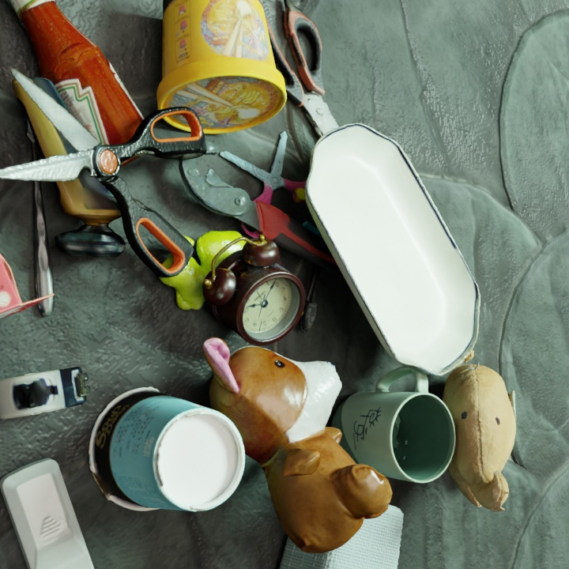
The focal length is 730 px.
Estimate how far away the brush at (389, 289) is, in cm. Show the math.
Opposite edges: (351, 207), (444, 374)
Physical span parallel to the image plane ~ 20.8 cm
Span in the image = sqrt((444 - 351)**2 + (374 - 207)**2) = 191 px
Depth = focal length * physical span / span in the image = 730 * 20.8 / 191 = 79.5 cm
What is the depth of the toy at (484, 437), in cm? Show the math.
Opposite edges: (476, 364), (489, 510)
Physical span parallel to the image plane ~ 15.0 cm
Span in the image = sqrt((489 - 476)**2 + (510 - 364)**2) = 147 px
Depth = focal length * physical span / span in the image = 730 * 15.0 / 147 = 74.5 cm
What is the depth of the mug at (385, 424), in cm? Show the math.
Opposite edges: (378, 379), (439, 478)
Physical span parallel to the image plane ~ 11.6 cm
Span in the image = sqrt((439 - 378)**2 + (478 - 379)**2) = 116 px
Depth = focal length * physical span / span in the image = 730 * 11.6 / 116 = 73.0 cm
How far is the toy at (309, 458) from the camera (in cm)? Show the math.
Opposite edges: (217, 337), (339, 547)
Physical span parallel to the image plane ~ 21.1 cm
Span in the image = sqrt((339 - 217)**2 + (547 - 337)**2) = 243 px
Depth = focal length * physical span / span in the image = 730 * 21.1 / 243 = 63.4 cm
